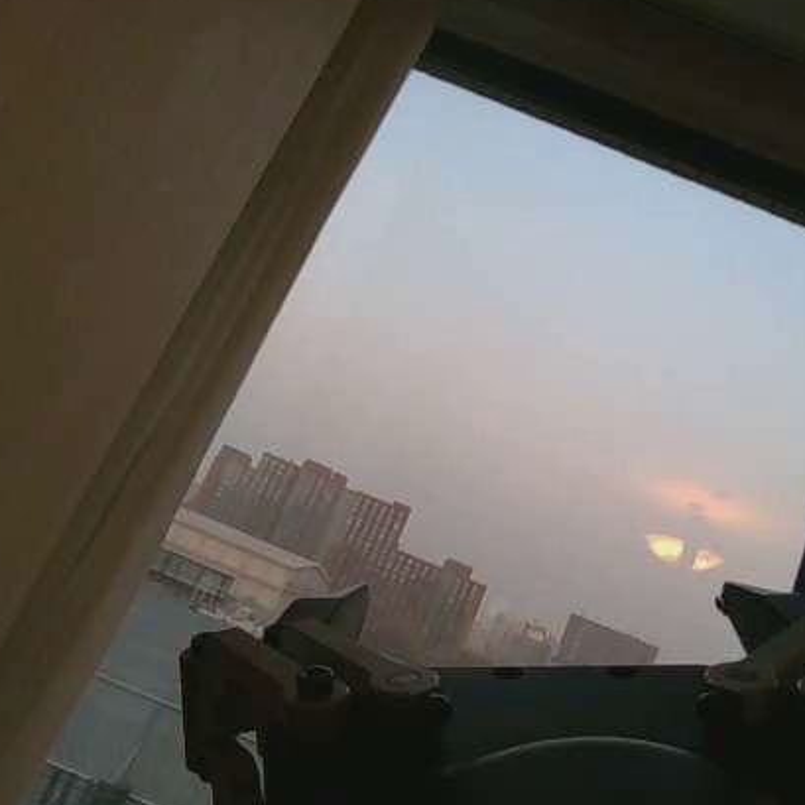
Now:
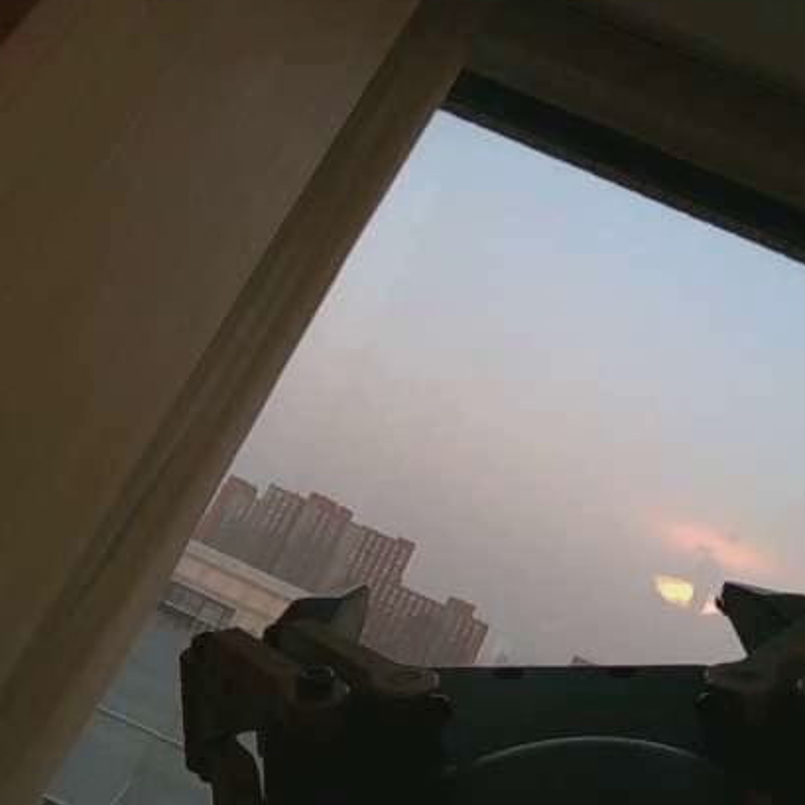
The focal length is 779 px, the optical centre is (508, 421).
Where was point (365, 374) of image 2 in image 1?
[349, 343]
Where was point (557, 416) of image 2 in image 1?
[543, 379]
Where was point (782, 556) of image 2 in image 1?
[770, 508]
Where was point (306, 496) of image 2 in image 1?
[300, 464]
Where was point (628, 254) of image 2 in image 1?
[610, 215]
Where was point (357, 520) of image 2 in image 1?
[352, 486]
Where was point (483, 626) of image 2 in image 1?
[480, 587]
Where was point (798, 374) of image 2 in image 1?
[782, 331]
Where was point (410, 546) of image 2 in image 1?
[406, 510]
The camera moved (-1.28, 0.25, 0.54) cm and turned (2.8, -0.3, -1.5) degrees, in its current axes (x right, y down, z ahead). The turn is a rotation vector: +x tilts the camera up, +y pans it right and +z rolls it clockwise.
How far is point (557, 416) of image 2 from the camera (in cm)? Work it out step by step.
Match in image 1: (543, 379)
Lens distortion: small
Corrected for the turn = (543, 379) rotated by (-2.8, 0.3, 1.5) degrees = (548, 418)
Parallax in x = 548 − 557 = -9 px, too small to triangulate
Depth by eye ≈ 103.0 cm
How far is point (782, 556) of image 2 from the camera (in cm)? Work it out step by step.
Match in image 1: (770, 508)
Lens distortion: small
Corrected for the turn = (770, 508) rotated by (-2.8, 0.3, 1.5) degrees = (773, 554)
Parallax in x = 773 − 782 = -9 px, too small to triangulate
Depth by eye ≈ 102.3 cm
